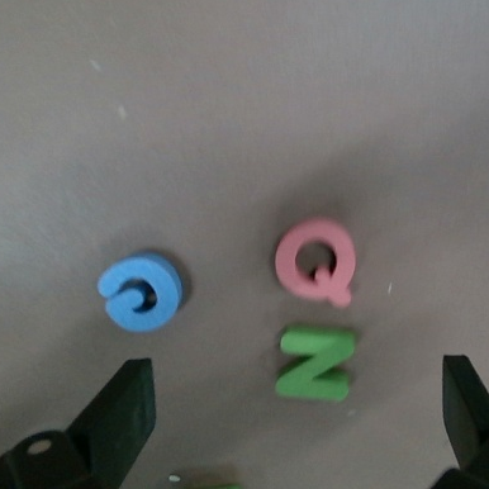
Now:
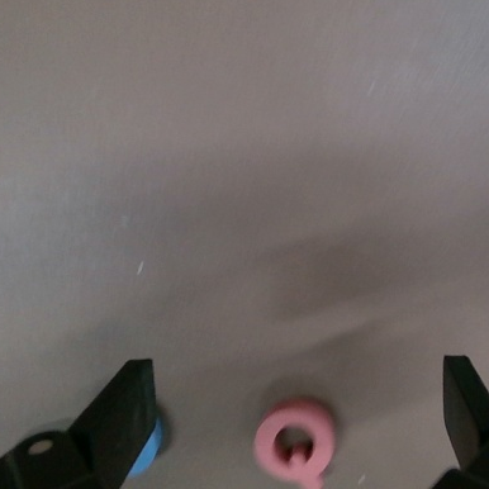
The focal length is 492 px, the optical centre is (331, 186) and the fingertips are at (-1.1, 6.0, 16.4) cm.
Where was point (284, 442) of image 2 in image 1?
[306, 266]
